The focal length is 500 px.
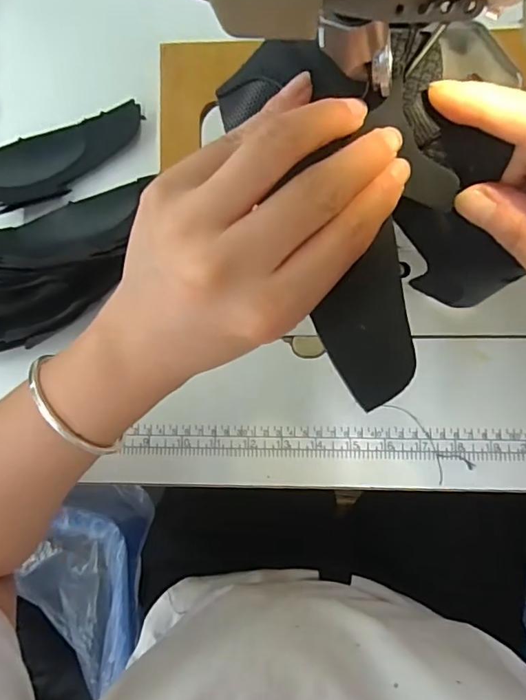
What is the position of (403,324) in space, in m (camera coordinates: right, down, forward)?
(0.051, -0.009, 0.182)

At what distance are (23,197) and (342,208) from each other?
32.7 centimetres

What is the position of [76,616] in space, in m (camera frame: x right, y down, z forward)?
(-0.212, 0.303, 0.544)

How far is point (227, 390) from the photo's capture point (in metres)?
0.38

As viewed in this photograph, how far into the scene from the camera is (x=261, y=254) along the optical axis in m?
0.17

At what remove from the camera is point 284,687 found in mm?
246

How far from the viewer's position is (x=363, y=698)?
0.25 meters

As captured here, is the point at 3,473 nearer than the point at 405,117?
No

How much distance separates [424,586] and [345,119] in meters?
0.49

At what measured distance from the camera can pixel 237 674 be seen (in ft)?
0.81

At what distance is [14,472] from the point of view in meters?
0.25

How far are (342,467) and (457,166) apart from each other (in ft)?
0.74

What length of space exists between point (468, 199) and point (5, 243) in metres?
0.33

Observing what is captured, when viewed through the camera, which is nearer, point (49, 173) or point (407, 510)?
point (49, 173)

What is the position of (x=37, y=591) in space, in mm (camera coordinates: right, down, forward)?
(-264, 283, 564)

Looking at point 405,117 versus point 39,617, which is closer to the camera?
point 405,117

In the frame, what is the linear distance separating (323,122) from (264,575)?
403 mm

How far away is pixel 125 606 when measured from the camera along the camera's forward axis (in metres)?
0.53

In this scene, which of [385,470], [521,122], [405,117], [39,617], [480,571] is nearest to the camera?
[521,122]

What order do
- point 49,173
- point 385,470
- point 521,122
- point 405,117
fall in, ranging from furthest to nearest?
point 49,173
point 385,470
point 405,117
point 521,122

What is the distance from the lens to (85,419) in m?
0.24

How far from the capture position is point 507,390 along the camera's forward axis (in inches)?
14.41

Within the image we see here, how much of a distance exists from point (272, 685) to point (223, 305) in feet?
0.67
